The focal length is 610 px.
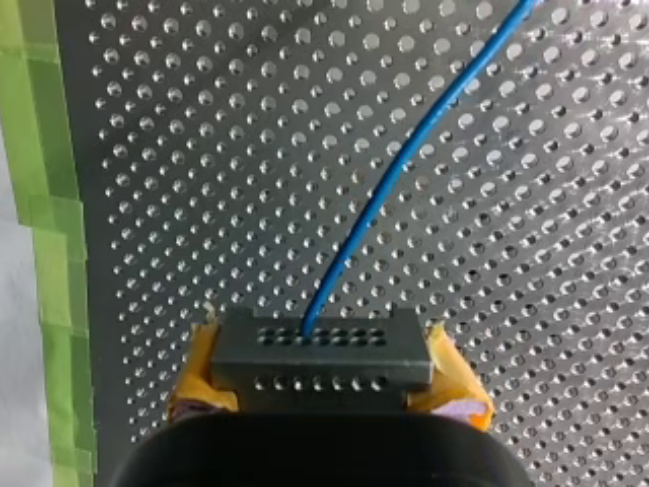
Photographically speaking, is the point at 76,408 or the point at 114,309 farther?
the point at 76,408

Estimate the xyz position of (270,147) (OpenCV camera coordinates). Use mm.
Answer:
(-34, -61, 389)

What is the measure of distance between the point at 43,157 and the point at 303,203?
0.595 feet

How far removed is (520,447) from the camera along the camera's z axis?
0.455 metres

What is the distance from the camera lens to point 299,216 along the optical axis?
1.332 ft

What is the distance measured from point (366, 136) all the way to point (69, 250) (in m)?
0.233

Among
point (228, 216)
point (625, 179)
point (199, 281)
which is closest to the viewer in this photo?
point (625, 179)

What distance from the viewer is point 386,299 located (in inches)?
16.60

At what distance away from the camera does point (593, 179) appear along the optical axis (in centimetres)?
36.8

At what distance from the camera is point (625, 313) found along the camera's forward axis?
400mm

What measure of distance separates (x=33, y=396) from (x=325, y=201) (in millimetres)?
314

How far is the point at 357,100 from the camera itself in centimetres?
36.9

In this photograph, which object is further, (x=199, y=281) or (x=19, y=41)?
(x=199, y=281)

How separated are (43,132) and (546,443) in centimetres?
41.7

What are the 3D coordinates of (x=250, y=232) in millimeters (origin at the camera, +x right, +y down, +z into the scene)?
(-51, -8, 419)

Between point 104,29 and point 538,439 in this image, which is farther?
point 538,439

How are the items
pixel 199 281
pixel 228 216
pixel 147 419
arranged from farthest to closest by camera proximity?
pixel 147 419, pixel 199 281, pixel 228 216

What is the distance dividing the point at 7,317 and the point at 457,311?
350mm

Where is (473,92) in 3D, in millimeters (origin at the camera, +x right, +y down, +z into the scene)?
(86, -87, 358)

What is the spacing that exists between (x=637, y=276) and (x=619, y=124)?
0.099 metres

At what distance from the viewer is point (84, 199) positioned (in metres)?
0.425

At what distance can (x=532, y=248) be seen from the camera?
391 mm

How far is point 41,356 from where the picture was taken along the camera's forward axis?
1.613 feet
